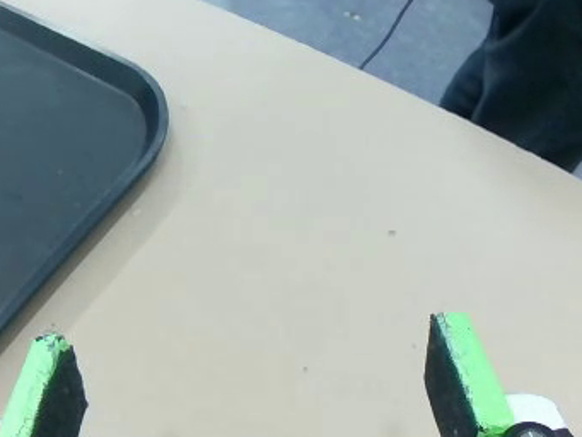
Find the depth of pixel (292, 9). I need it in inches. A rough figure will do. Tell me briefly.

Relative to the camera, pixel (292, 9) sits at a depth of 64 in.

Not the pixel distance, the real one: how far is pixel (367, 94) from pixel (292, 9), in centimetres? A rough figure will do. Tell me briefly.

Measured point to point, pixel (367, 94) and pixel (292, 9) are 134 cm apart.

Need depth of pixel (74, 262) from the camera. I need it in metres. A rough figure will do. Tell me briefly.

In this image, the depth of pixel (74, 262) is roughly 0.30 m.

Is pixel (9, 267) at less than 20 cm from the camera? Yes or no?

no

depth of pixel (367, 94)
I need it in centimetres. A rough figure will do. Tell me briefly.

Pixel (367, 94) sits 37 cm from the camera.

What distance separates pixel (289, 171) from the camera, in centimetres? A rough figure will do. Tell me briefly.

In this image, the depth of pixel (289, 171) is roughly 34 cm.

